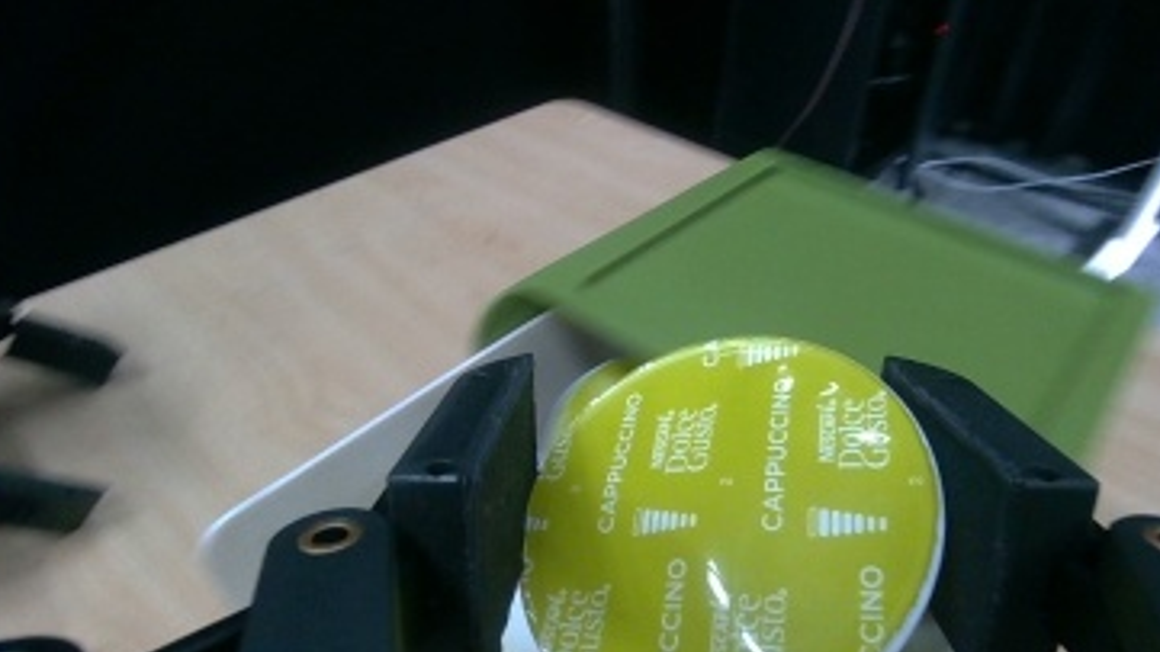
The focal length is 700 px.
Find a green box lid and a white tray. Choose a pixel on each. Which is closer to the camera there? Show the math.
Green box lid: at (856, 293), depth ≈ 20.0 cm
White tray: at (310, 480), depth ≈ 16.5 cm
Comparison: 16.5 < 20.0
Closer to the camera: white tray
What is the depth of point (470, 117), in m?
1.160
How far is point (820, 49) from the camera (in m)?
1.394
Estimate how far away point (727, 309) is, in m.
0.192
